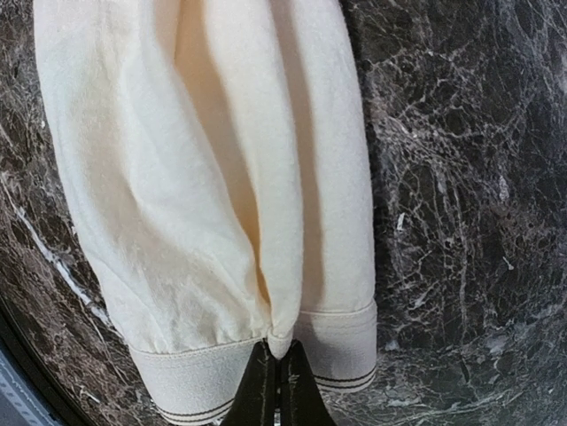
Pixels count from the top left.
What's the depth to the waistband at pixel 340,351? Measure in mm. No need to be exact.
93mm
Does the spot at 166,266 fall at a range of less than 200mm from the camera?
yes
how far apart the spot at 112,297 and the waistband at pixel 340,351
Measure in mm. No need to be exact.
77mm
